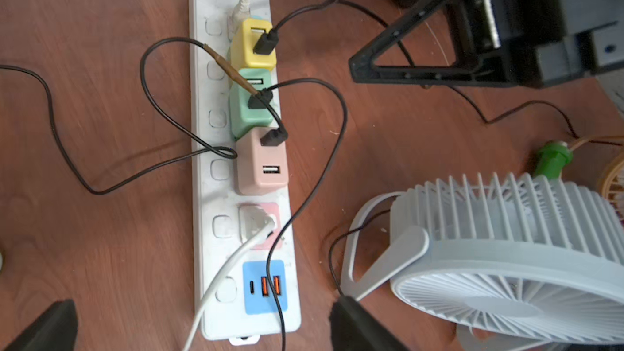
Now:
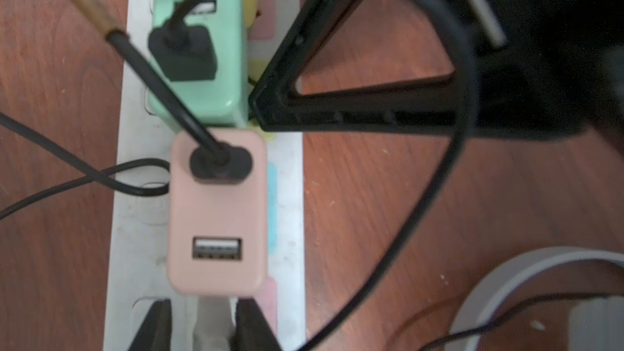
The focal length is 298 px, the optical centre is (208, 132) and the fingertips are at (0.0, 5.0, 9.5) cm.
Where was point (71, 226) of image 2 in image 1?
[154, 191]
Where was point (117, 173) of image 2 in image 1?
[195, 154]
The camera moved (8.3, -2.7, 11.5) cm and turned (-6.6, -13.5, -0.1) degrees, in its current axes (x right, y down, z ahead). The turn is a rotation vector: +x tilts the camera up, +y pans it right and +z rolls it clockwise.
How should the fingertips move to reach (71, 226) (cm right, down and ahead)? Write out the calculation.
In image 1: (154, 191)
Lens distortion: small
Without the rotation = (154, 191) rotated by (6.6, 13.5, 0.1) degrees = (225, 155)
Disparity in x = 225 - 71 = 154 px
Pixels from centre = 225 - 208 = 17 px
Depth = (focal length * move right - pixels from centre * move ahead) / disparity = (298 * 8.3 - 17 * 11.5) / 154 = (2473.4 - 195.5) / 154 = 2277.9 / 154 = 14.8 cm
Right of the camera ≈ -6.8 cm
Down from the camera ≈ 4.3 cm
Offset = (right, down, depth) - fingertips = (-6.8, 4.3, 14.8) - (0.0, 5.0, 9.5) = (-6.8, -0.7, 5.3) cm
Between the fingers? no
